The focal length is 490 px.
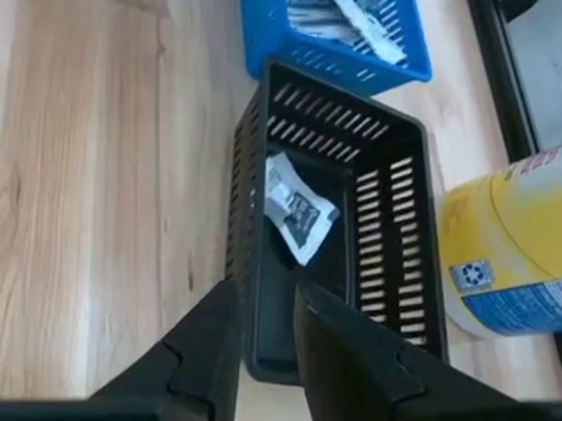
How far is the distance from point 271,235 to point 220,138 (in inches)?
2.46

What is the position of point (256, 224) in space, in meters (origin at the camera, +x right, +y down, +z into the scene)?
(-0.011, 0.006, 0.213)

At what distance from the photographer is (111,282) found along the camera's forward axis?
21.4 cm

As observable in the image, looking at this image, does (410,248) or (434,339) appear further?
(410,248)

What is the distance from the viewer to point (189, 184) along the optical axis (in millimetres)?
255

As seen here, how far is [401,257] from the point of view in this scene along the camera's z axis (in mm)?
277

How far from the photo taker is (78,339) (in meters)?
0.198

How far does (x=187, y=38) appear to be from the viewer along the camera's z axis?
0.287m

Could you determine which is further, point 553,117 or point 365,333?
point 553,117

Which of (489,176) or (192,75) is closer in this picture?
(192,75)

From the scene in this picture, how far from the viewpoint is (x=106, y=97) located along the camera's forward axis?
243mm

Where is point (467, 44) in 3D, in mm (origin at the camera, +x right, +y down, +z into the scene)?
(173, -157, 482)

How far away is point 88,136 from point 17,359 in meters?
0.108

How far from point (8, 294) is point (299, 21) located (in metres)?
0.218

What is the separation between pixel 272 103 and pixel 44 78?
0.118 meters

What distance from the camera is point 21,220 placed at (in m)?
0.199

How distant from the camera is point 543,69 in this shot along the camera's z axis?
2.787m

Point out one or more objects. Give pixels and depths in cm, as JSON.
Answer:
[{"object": "black tray", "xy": [332, 238], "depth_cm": 29.8}]
